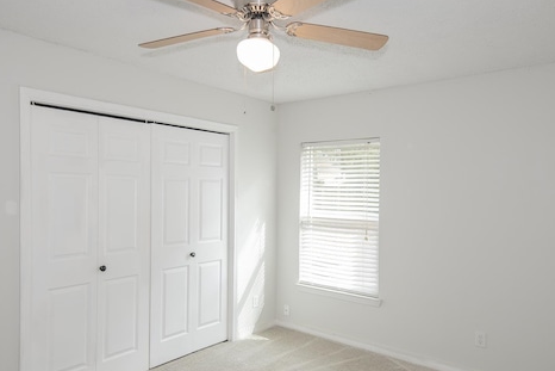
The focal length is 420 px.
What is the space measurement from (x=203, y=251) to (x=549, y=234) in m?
2.90

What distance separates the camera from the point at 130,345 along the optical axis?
3359 millimetres

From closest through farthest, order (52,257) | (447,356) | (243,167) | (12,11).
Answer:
(12,11) → (52,257) → (447,356) → (243,167)

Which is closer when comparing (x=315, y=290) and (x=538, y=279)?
(x=538, y=279)

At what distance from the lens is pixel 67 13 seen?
240 centimetres

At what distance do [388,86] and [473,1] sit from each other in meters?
1.74

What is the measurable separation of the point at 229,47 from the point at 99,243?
1.75 metres

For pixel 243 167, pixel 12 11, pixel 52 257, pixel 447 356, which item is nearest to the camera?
pixel 12 11

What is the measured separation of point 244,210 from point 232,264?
56cm

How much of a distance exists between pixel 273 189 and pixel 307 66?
175 centimetres

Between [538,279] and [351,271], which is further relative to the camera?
[351,271]

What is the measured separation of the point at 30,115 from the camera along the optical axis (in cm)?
277

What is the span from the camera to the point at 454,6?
2.24 metres

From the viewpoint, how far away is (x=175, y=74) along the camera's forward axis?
3.60m

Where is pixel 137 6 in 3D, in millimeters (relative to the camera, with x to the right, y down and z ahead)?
(-758, -965, 2281)

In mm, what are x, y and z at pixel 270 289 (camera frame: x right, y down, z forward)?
(-75, 1176, 4705)

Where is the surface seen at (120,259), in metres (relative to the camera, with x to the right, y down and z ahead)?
(-1.25, 0.59, 3.30)

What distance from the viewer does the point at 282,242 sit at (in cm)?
472

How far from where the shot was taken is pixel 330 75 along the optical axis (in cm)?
357

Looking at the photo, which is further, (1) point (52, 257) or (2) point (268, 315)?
(2) point (268, 315)

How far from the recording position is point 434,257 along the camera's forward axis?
3700 millimetres

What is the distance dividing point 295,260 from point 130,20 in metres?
2.99

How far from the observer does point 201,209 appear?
397 cm
